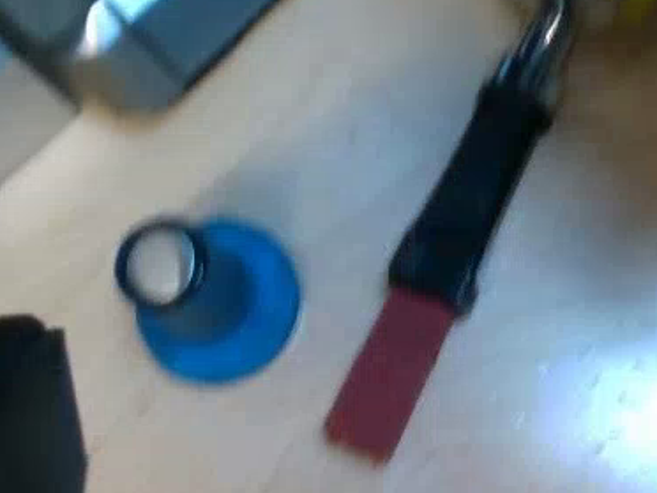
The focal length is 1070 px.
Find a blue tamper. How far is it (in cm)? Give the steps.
Position in the image: (205, 301)
Endpoints: (137, 326), (292, 257)
Span in pixels = sqrt((292 - 137)**2 + (326 - 257)**2) = 170 px
True span ~ 5.0 cm
Depth = focal length * true span / span in pixels = 1070 * 5.0 / 170 = 31.5 cm
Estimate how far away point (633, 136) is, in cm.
35.4
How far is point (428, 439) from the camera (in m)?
0.328
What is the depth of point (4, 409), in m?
0.102
